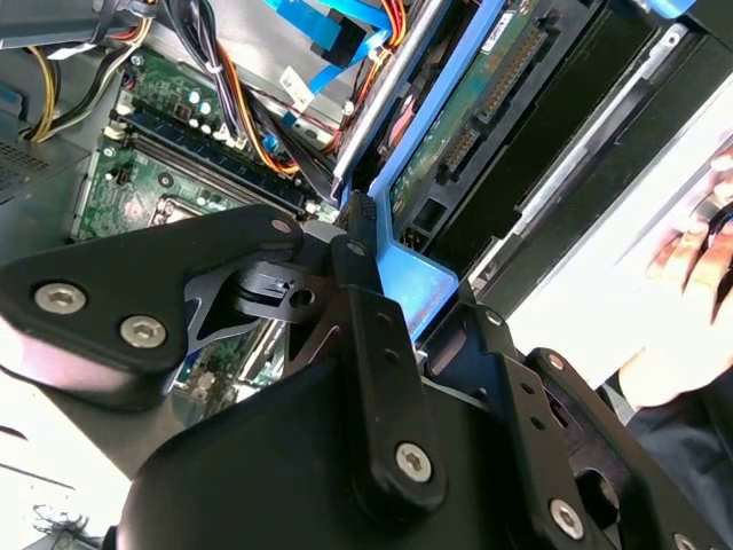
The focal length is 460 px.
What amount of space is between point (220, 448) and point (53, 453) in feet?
0.09

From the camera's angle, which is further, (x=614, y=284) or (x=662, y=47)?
(x=614, y=284)

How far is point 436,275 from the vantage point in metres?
0.14

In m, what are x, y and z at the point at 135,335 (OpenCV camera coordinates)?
(-0.035, 0.010, 0.068)

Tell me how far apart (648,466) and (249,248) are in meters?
0.10

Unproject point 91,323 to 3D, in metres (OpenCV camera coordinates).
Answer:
(-0.040, 0.008, 0.066)

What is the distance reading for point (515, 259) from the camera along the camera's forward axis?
20.2 centimetres

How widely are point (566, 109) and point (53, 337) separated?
0.14 meters

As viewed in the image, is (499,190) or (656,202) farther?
(656,202)

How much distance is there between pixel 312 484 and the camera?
0.205ft

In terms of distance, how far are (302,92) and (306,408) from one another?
0.789 ft

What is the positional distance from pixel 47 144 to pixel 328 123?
0.21m

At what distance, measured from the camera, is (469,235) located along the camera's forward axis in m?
0.15

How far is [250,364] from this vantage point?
1.144 ft

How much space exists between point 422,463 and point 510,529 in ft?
0.06

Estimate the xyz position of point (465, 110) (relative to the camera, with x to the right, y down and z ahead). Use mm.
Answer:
(30, -49, 137)

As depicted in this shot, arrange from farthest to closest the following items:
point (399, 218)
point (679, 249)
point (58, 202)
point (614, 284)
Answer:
point (614, 284), point (679, 249), point (58, 202), point (399, 218)

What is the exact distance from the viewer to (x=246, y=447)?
0.206ft

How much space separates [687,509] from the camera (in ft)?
0.29

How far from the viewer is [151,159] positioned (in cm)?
33.9

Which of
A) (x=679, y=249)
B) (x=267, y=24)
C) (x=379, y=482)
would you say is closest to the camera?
(x=379, y=482)

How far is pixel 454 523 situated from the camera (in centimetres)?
6.7

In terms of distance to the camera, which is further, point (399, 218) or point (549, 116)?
point (399, 218)
